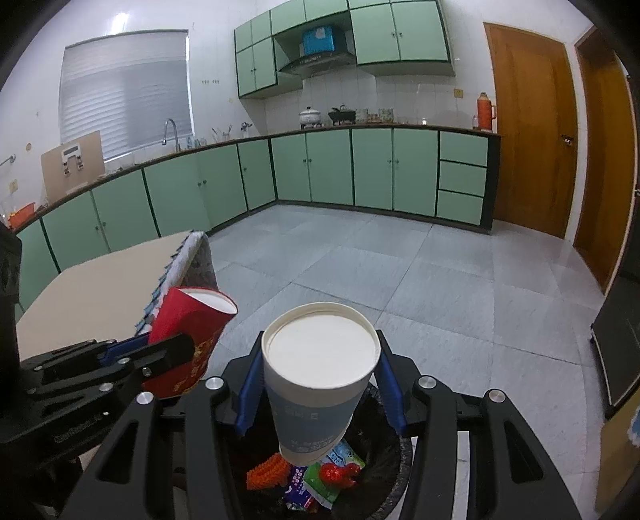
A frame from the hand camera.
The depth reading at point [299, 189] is 7.8 ft.
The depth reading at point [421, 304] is 3.3 ft.
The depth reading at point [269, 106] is 8.5 ft.
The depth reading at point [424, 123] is 6.0 ft.
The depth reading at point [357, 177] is 6.5 ft.
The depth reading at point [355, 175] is 6.5 ft.
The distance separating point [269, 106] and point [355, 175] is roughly 5.7 ft.
